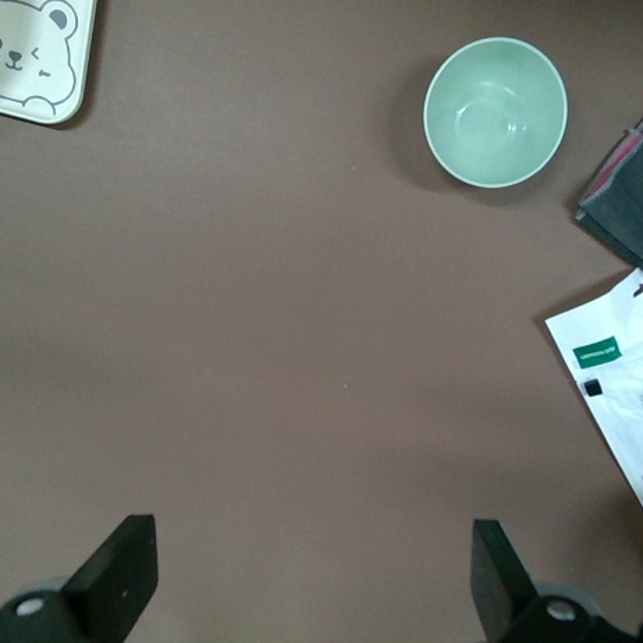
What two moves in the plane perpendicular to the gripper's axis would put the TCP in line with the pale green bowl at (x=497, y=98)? 0.144 m right and 0.236 m up
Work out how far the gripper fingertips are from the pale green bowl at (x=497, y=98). approx. 0.445 m
